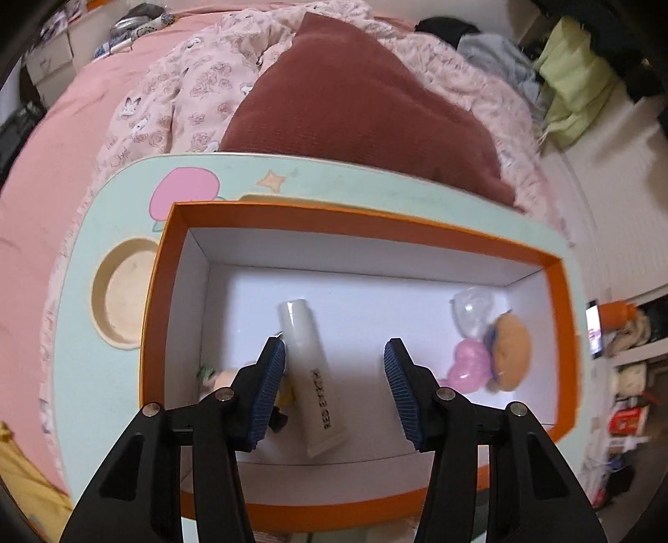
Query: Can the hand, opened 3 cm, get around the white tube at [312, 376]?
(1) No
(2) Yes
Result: 2
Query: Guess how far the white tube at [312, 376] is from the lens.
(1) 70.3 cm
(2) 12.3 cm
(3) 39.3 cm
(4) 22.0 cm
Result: 2
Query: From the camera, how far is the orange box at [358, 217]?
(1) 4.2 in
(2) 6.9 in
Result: 1
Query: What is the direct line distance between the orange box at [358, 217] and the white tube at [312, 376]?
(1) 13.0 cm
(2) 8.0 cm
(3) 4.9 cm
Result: 2
